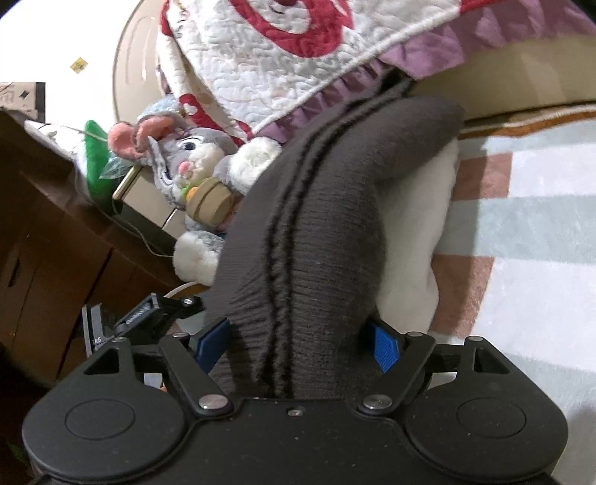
In this image, the depth of the point at (132, 214) is roughly 661 mm.
In this image, the depth of the point at (323, 88) is roughly 386 mm.
In this image, the depth of the point at (206, 134) is roughly 564 mm.
In this image, the depth of the point at (101, 403) is roughly 48 mm.
In this image, the depth of the point at (480, 135) is roughly 253 mm.
In this image, the depth of the point at (466, 229) is roughly 212 mm.
